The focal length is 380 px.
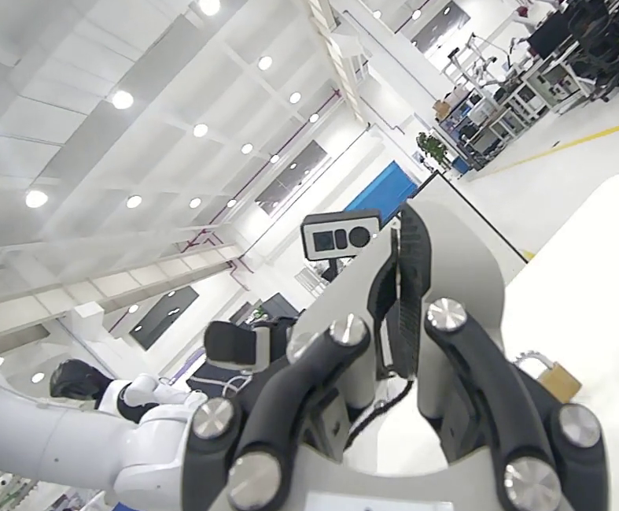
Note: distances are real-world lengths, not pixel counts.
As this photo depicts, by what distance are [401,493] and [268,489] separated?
2.2cm

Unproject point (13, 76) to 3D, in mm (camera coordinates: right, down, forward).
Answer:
(-2616, -1574, 3533)

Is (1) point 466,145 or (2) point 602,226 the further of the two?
(1) point 466,145

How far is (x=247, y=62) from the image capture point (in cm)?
536.6

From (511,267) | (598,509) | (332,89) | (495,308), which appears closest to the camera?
(598,509)

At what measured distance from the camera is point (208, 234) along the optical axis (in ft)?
25.30

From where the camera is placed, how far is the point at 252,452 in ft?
0.24

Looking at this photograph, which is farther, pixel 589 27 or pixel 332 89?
pixel 332 89

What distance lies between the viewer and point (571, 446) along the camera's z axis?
0.209ft

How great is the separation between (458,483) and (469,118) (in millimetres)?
6565

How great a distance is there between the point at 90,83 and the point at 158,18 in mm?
948

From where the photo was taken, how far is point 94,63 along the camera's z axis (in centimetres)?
377.3

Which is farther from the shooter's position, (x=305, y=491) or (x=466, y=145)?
(x=466, y=145)

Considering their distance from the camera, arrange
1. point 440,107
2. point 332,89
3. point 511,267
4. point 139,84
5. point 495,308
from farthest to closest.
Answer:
1. point 332,89
2. point 440,107
3. point 139,84
4. point 511,267
5. point 495,308

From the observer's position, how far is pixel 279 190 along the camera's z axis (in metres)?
7.28

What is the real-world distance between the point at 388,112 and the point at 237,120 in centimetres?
262.2

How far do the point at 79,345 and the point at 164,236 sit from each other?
206.8cm

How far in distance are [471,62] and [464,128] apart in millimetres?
1171

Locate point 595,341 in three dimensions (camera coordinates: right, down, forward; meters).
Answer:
(0.293, 0.090, 0.343)

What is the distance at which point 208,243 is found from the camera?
767.2 centimetres

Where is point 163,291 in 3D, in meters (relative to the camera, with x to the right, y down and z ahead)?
(-2.436, 0.592, 7.031)

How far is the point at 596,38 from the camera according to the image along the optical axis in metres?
3.40

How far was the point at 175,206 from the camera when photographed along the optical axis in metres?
6.65
